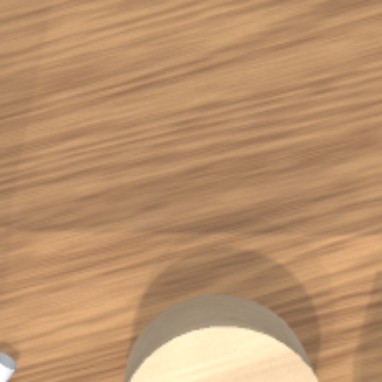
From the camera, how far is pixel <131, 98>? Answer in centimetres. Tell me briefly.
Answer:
Around 15.7 cm.
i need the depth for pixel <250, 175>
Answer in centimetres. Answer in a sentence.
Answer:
The camera is 16.0 cm from pixel <250, 175>.
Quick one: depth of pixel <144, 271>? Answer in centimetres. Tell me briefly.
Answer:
16.3 cm or so.
